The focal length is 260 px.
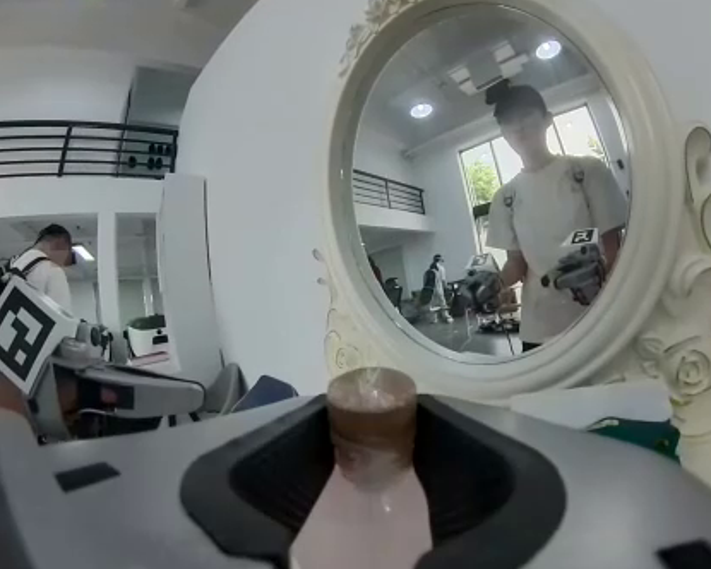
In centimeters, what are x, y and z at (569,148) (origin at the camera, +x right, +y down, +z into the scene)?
(24.4, -15.4, 21.5)

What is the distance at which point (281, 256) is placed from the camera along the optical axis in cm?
71.9

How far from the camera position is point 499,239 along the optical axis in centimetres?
30.3

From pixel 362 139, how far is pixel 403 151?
0.105 meters

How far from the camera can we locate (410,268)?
41.3cm

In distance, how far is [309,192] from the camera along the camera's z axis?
1.941 ft

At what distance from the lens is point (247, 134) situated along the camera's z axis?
894mm

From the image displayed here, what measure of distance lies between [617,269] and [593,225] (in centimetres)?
5.7

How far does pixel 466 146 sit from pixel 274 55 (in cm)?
85.7

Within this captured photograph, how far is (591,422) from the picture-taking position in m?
0.146

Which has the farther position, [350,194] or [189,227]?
[189,227]

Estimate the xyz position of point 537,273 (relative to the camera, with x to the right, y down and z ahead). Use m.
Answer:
(0.217, -0.010, 0.268)

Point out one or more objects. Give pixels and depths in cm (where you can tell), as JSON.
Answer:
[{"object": "small container", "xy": [367, 513]}, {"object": "brown cap", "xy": [370, 413], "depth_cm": 9.1}]

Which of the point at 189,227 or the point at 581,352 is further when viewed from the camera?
the point at 189,227

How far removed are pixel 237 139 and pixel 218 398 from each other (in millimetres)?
1222

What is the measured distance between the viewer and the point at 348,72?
15.84 inches

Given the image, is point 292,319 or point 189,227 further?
point 189,227

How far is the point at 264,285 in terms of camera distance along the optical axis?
82.9cm
